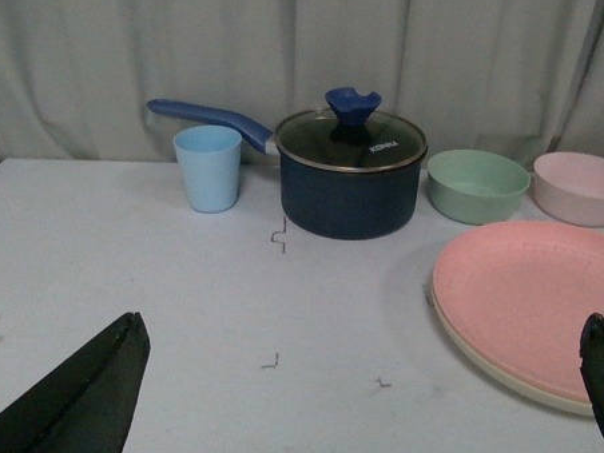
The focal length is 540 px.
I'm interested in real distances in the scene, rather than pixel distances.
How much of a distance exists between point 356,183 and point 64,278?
0.305 metres

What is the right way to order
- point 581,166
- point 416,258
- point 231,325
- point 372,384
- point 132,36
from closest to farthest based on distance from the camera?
1. point 372,384
2. point 231,325
3. point 416,258
4. point 132,36
5. point 581,166

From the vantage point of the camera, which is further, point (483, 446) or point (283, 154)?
point (283, 154)

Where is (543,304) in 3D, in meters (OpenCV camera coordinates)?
(0.220, 0.071, 0.486)

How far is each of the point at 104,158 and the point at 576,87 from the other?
2.051ft

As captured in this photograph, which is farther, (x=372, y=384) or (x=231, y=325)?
(x=231, y=325)

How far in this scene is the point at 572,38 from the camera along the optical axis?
1.943ft

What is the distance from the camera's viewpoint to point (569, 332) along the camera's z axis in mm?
456

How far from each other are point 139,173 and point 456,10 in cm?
45.0

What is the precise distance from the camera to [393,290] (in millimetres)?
513

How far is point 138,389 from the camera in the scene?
9.8 centimetres

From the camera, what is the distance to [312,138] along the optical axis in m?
0.581

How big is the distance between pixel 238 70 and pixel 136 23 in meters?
0.127

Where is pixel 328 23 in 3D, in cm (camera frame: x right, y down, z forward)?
(3.0, -23.1, 59.7)

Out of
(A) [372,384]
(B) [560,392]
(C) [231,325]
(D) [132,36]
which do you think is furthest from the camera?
(D) [132,36]

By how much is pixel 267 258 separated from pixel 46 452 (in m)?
0.488

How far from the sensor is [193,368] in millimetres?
431

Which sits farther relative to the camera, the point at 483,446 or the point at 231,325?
the point at 231,325

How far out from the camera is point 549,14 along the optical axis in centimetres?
59.1

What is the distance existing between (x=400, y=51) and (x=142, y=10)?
0.992 ft

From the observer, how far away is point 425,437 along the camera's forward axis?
0.379m

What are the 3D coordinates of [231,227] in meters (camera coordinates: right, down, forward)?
(-0.080, 0.001, 0.608)

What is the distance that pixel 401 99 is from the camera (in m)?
0.657
